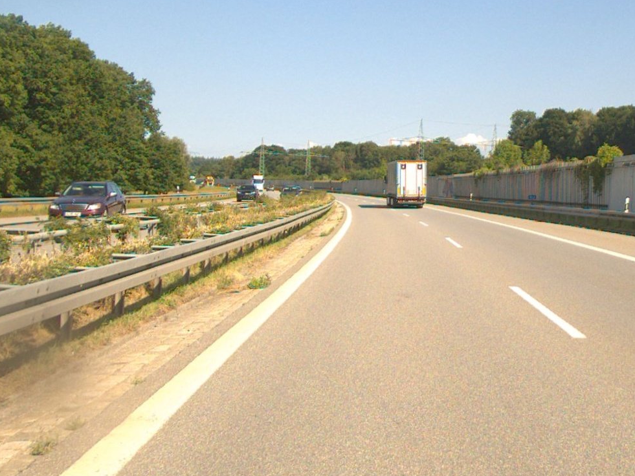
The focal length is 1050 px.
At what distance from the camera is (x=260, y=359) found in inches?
380

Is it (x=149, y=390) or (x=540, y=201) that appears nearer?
(x=149, y=390)

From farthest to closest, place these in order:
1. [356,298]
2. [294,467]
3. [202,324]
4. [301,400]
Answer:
1. [356,298]
2. [202,324]
3. [301,400]
4. [294,467]

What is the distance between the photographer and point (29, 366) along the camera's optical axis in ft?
28.6

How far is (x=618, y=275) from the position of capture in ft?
61.4

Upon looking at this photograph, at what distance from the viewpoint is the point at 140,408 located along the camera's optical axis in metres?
7.49

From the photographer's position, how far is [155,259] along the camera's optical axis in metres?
11.9

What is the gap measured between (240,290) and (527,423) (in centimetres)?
1021

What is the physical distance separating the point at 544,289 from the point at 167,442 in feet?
34.9

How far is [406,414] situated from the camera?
7.24 metres

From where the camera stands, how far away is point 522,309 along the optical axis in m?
13.4

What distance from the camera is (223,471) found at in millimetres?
5840

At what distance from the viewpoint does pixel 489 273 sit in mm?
19103

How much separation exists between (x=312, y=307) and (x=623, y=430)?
25.0 feet

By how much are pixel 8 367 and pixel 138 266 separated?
2.65 metres

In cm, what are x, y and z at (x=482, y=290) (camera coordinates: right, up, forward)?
(255, -77, 1608)

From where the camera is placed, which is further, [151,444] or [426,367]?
[426,367]

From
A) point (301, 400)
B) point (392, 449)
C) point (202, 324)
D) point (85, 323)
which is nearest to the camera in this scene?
point (392, 449)

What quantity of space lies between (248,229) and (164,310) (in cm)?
892

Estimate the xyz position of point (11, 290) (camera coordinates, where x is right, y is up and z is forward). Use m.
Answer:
(-2.08, -0.33, 7.39)

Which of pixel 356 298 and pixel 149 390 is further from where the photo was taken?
pixel 356 298

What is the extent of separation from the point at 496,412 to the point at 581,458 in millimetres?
1141

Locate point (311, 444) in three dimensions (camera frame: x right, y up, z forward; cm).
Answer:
(-3, -120, 649)
